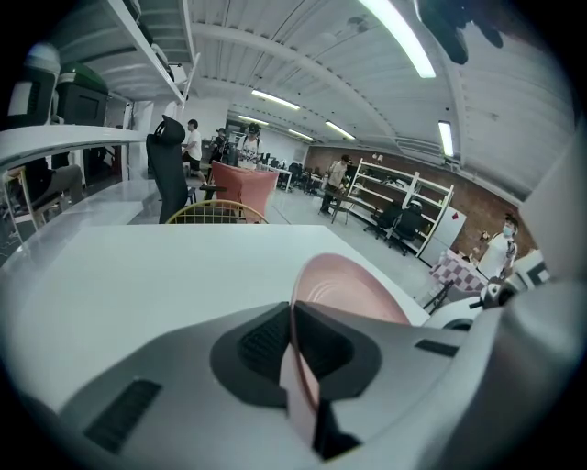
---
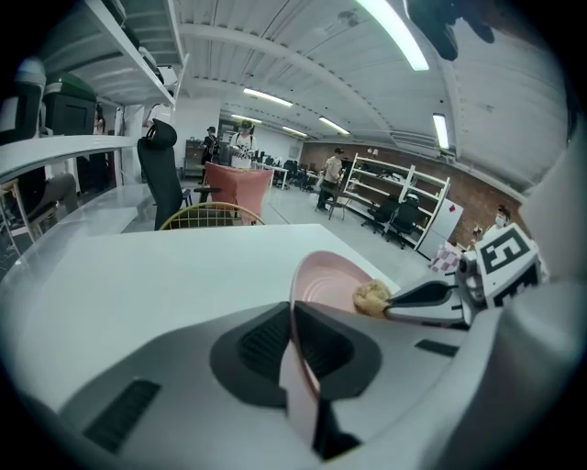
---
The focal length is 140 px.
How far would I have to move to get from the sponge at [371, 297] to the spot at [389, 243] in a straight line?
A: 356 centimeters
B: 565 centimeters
A
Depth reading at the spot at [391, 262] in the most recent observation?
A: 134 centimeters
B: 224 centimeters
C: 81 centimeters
B
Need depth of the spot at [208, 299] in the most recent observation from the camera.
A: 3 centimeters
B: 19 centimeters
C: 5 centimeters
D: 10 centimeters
B
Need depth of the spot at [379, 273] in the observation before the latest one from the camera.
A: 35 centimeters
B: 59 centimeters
A
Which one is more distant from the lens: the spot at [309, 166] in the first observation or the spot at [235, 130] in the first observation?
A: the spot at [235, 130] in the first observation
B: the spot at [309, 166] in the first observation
B
